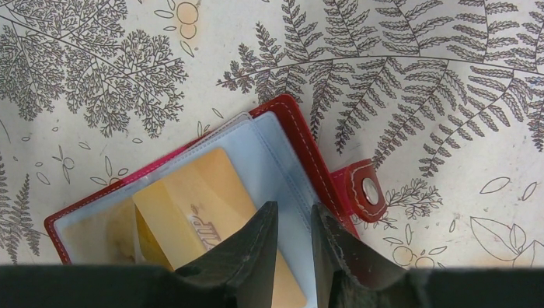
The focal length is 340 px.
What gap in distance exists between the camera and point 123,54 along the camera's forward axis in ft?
0.571

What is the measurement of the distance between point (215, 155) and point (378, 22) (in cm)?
9.2

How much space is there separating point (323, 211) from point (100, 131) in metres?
0.128

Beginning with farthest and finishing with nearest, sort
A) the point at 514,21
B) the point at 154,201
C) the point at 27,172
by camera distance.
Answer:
1. the point at 27,172
2. the point at 154,201
3. the point at 514,21

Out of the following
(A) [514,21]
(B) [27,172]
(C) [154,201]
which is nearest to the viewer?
(A) [514,21]

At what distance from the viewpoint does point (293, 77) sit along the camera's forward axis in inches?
6.00

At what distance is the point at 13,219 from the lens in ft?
0.685

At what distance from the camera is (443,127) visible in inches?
5.41

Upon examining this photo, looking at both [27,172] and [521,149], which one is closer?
[521,149]

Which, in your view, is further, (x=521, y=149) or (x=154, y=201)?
(x=154, y=201)

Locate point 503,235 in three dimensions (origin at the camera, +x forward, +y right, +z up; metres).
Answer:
(0.136, 0.100, -0.035)

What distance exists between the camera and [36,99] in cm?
19.2

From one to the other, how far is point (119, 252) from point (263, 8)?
0.143 meters

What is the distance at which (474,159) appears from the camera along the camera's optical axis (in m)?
0.136

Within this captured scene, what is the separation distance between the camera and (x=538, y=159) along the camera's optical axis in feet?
0.423

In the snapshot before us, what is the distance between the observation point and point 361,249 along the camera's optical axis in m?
0.089

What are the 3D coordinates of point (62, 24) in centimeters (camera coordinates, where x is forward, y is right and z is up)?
(18.1, -10.6, 6.6)

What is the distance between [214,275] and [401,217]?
0.104 m

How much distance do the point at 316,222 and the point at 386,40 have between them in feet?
0.265

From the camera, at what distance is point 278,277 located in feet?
0.520

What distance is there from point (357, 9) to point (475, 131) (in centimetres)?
7.1

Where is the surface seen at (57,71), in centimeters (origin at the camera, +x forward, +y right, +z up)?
(18.6, -11.2, 4.3)

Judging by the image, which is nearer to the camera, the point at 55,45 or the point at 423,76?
the point at 423,76
